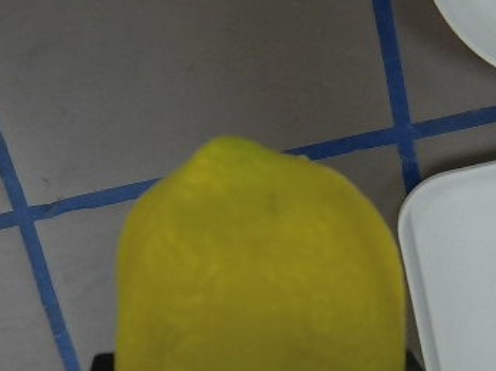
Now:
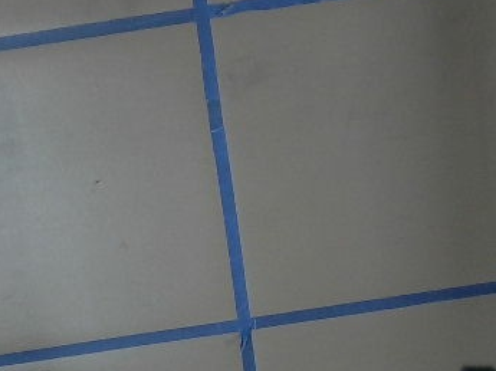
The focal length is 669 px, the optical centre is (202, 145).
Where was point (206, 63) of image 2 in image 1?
[36, 268]
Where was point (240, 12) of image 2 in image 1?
[66, 212]
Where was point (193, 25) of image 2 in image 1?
[16, 229]
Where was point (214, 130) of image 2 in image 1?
[57, 334]
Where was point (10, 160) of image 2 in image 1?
out of view
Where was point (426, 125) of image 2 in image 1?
hidden
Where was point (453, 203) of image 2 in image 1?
out of view
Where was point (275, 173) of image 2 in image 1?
out of view
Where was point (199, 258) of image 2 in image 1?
out of view
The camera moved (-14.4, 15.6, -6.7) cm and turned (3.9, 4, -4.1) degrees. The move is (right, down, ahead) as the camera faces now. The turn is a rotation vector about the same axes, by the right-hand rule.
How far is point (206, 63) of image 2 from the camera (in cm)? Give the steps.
Same point in image 1: (36, 268)
Lens distortion: small
Without the rotation = (36, 268) rotated by (-3.9, -4, 4.1) degrees = (-28, 304)
Parallax in y = 304 - 63 = 241 px
Pixels from centre = 304 - 145 = 159 px
Depth = (focal length × move down - pixels from centre × move ahead) / parallax = (669 × 15.6 - 159 × (-6.7)) / 241 = (10436.4 - (-1065.3)) / 241 = 11501.7 / 241 = 47.7 cm
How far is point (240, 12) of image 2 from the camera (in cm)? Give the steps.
Same point in image 1: (66, 212)
Lens distortion: small
Without the rotation = (66, 212) rotated by (-3.9, -4, 4.1) degrees = (9, 248)
Parallax in y = 248 - 12 = 236 px
Pixels from centre = 248 - 145 = 103 px
Depth = (focal length × move down - pixels from centre × move ahead) / parallax = (669 × 15.6 - 103 × (-6.7)) / 236 = (10436.4 - (-690.1)) / 236 = 11126.5 / 236 = 47.1 cm
